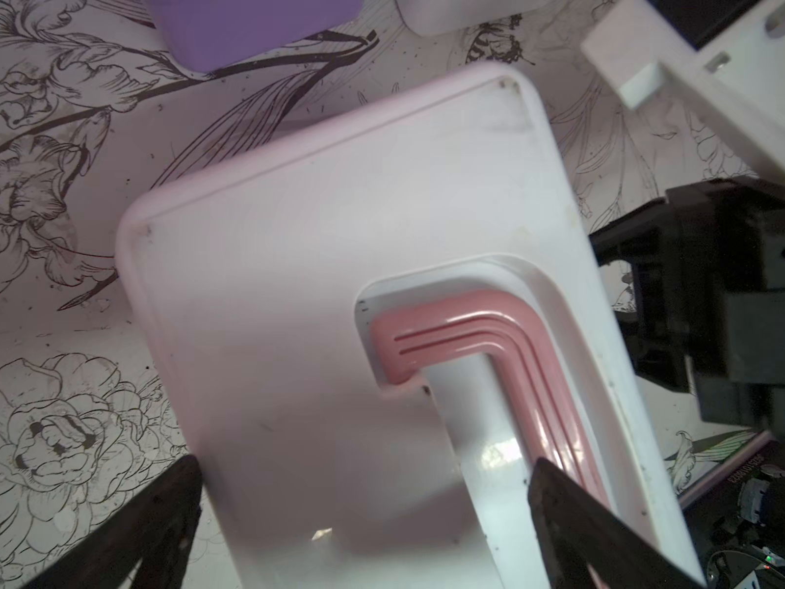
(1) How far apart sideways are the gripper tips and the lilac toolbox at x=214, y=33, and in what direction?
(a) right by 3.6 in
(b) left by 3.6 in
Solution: b
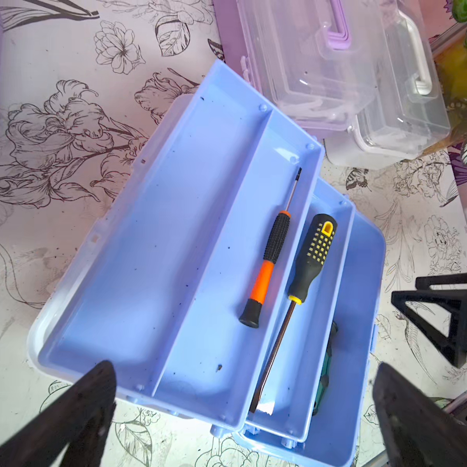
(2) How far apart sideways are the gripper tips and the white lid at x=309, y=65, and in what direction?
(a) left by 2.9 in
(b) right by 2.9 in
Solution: b
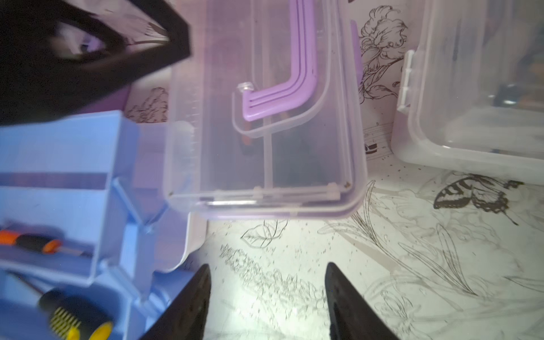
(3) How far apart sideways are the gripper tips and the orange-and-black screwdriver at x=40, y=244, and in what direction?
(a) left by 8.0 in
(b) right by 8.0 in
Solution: a
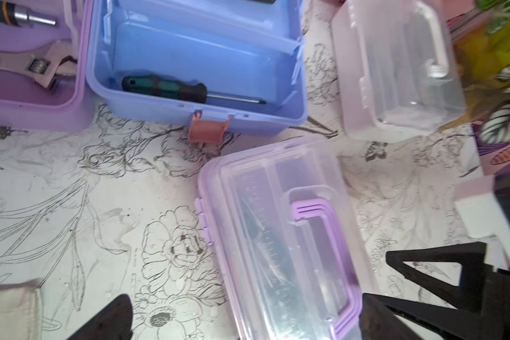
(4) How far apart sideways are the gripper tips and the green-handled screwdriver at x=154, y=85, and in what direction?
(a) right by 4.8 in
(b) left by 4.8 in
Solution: b
